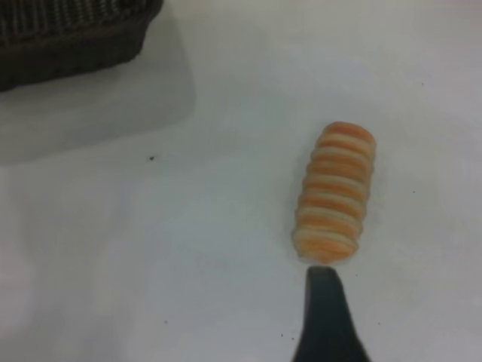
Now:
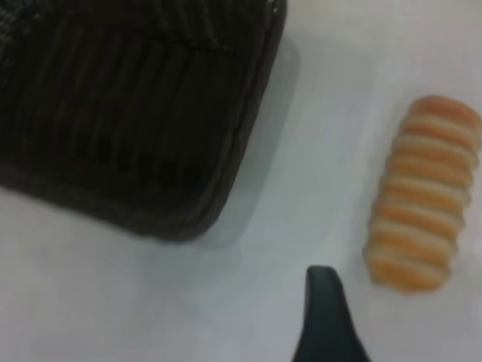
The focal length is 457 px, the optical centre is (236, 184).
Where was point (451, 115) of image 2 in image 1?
[352, 133]
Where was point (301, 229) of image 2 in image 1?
[243, 224]
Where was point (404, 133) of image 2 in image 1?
[319, 146]
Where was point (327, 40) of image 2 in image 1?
[261, 87]
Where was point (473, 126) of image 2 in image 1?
[368, 141]
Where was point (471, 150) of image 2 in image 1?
[368, 157]
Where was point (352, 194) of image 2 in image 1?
[283, 197]
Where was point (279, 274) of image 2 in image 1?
[224, 260]
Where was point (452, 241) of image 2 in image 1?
[358, 221]
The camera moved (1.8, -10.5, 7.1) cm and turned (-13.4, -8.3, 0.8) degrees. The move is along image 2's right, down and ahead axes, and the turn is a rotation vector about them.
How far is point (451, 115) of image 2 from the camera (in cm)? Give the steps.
In image 1: (352, 133)
Lens distortion: small
Without the rotation = (352, 133) rotated by (13.4, 8.3, -0.8) degrees = (434, 12)
Parallax in y = 12 - 115 = -103 px
Pixels from centre = 12 - 184 = -172 px
Depth = (focal length * move down - pixels from centre * move ahead) / parallax = (457 * (-10.5) - (-172) * 7.1) / (-103) = (-4798.5 - (-1221.2)) / (-103) = -3577.3 / (-103) = 34.7 cm
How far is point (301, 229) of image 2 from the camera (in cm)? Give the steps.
In image 1: (243, 224)
Lens distortion: small
Without the rotation = (243, 224) rotated by (13.4, 8.3, -0.8) degrees = (310, 116)
Parallax in y = 116 - 229 = -113 px
Pixels from centre = 116 - 184 = -68 px
Depth = (focal length * move down - pixels from centre * move ahead) / parallax = (457 * (-10.5) - (-68) * 7.1) / (-113) = (-4798.5 - (-482.8)) / (-113) = -4315.7 / (-113) = 38.2 cm
